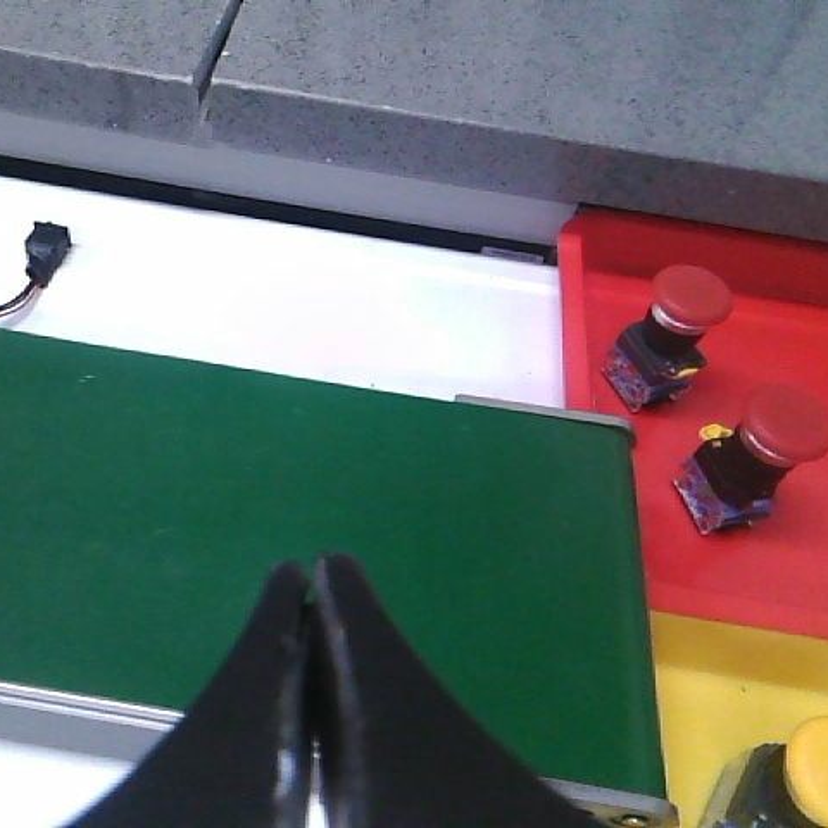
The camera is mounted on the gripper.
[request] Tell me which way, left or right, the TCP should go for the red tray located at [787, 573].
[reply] Right.
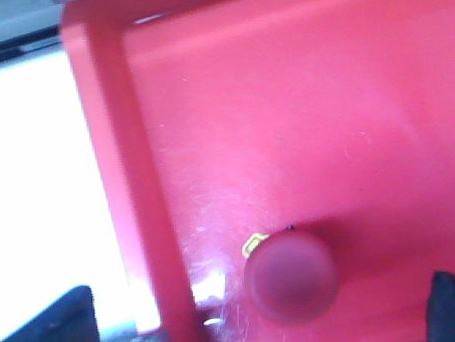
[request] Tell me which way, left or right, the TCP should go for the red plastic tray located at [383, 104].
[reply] Right.
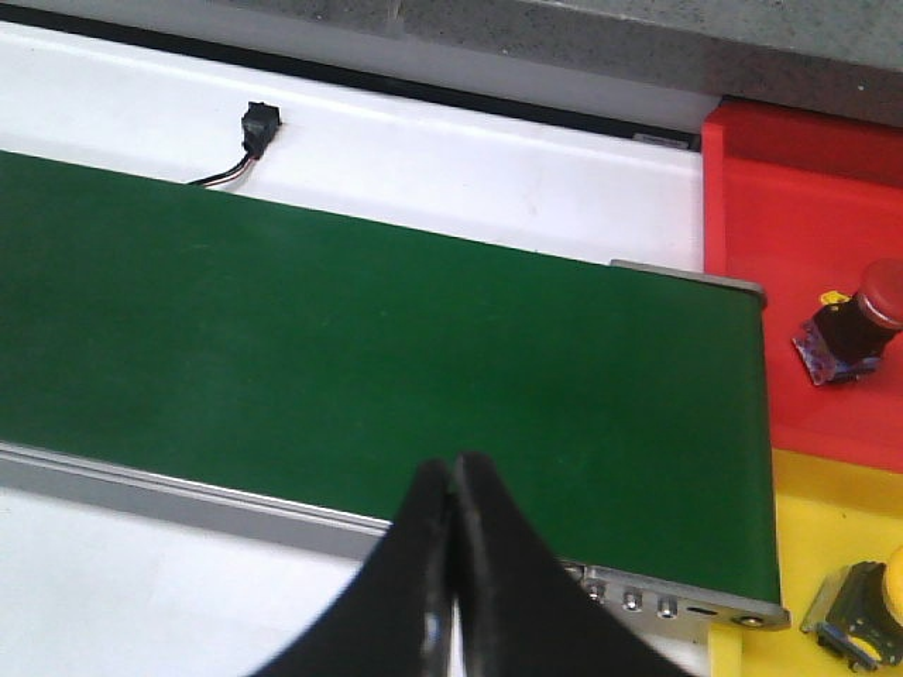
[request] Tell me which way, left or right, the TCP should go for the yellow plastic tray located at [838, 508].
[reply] Right.
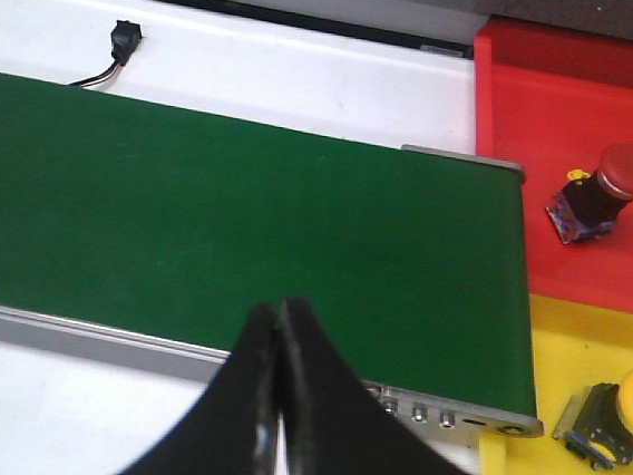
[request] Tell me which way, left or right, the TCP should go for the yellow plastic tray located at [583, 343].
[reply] Right.
